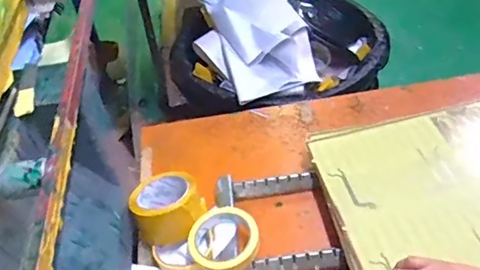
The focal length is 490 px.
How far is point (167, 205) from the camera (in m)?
0.71
